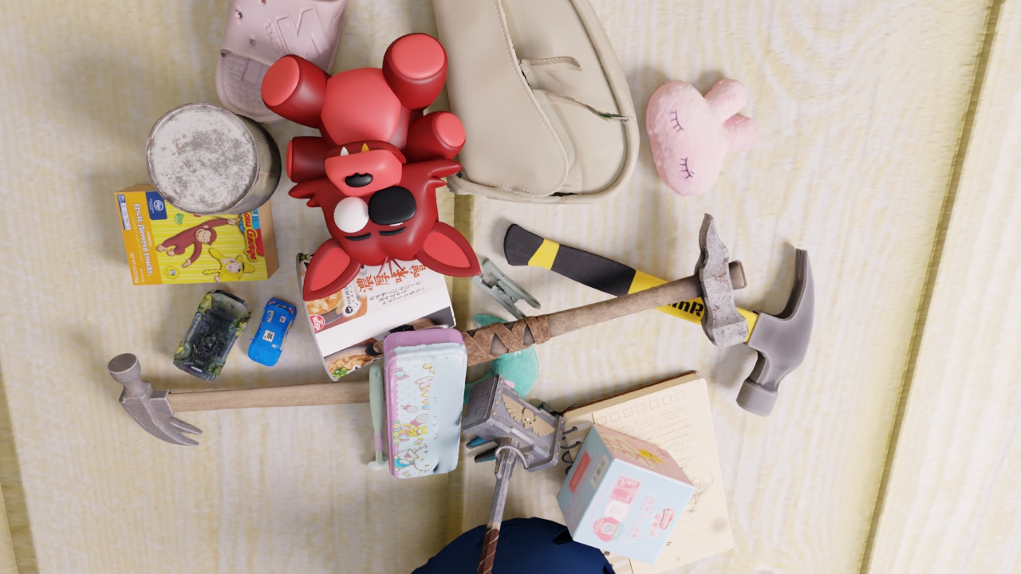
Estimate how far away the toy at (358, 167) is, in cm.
60.8
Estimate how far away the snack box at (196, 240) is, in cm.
69.3
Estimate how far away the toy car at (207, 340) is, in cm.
72.7
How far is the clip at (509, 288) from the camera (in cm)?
73.1
